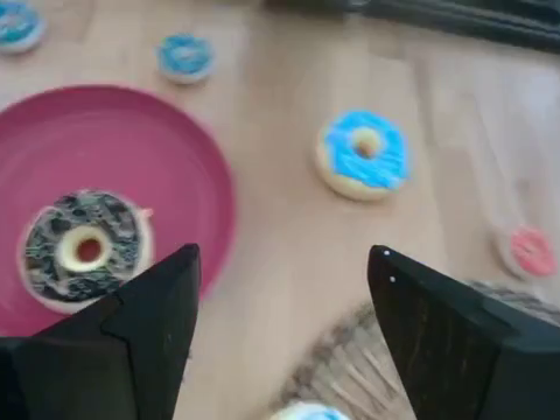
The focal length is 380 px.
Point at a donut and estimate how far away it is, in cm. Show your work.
Pixel: (84, 251)
Endpoints: (25, 284), (141, 209)
Size in pixels = √((141 − 25)² + (284 − 209)²) = 138 px
Physical size ≈ 8.5 cm
Depth = focal length × physical size / size in pixels = 380 × 8.5 / 138 = 23.4 cm
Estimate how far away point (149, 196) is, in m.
0.29
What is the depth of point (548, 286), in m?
0.33
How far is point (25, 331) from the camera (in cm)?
22.7
